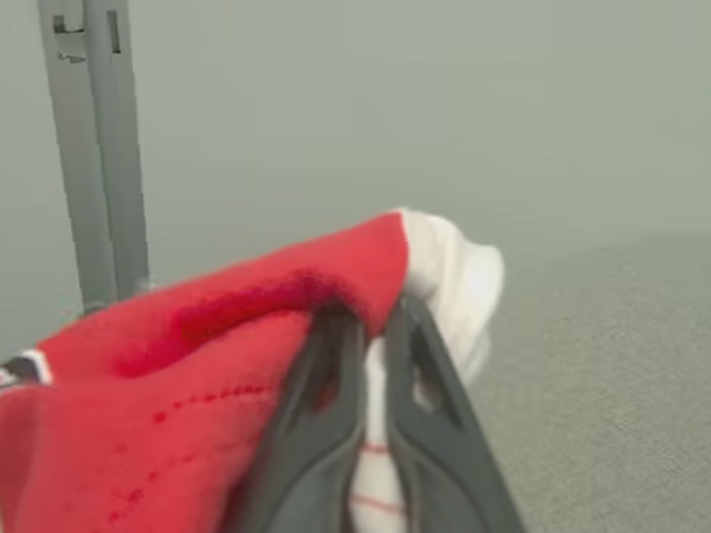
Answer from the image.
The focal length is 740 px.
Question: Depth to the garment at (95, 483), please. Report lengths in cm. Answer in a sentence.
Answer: The garment at (95, 483) appears at a camera distance of 7.3 centimetres.

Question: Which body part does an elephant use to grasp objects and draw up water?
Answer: An elephant uses its trunk.

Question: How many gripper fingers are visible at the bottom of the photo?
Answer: Two gripper fingers are visible.

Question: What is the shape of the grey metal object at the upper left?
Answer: Long, narrow and straight.

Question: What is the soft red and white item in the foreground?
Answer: It is a piece of fabric, possibly a garment.

